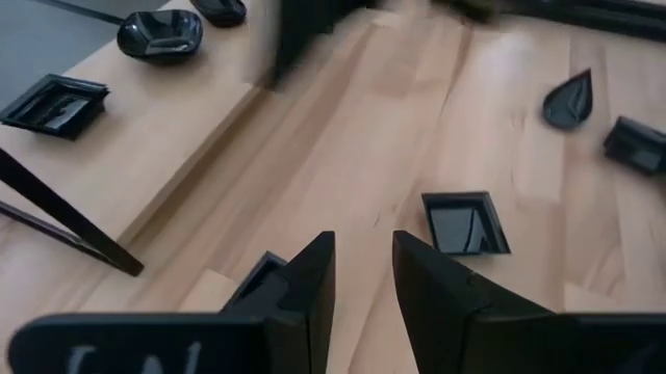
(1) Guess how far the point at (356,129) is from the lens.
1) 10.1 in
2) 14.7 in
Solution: 2
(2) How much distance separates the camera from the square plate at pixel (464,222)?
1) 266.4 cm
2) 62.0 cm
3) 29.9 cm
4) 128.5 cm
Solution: 3
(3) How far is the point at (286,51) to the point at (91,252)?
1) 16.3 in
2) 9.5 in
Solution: 2
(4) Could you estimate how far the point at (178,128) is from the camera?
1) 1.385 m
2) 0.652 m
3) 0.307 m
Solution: 3
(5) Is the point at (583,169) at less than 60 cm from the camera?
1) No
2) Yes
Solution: 2
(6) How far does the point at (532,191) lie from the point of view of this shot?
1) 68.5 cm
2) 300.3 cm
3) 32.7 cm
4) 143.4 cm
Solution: 3
